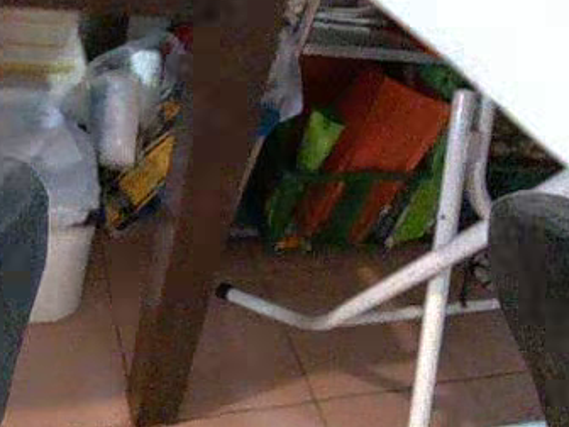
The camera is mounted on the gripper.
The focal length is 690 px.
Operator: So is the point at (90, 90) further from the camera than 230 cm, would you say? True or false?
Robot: false
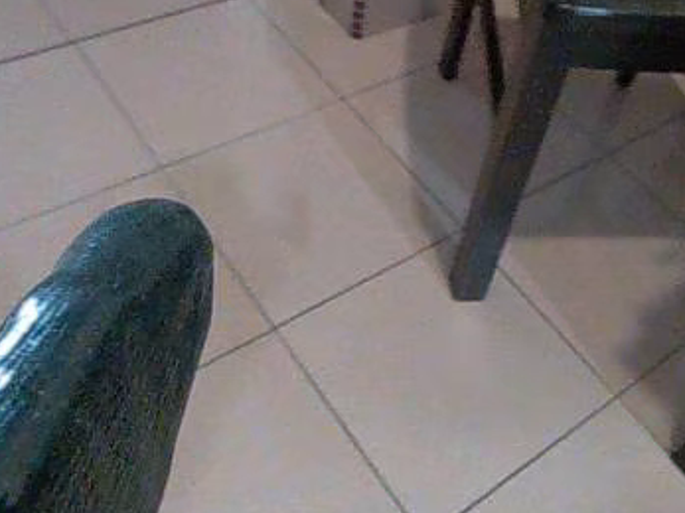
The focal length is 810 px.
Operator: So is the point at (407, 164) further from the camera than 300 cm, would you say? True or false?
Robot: false
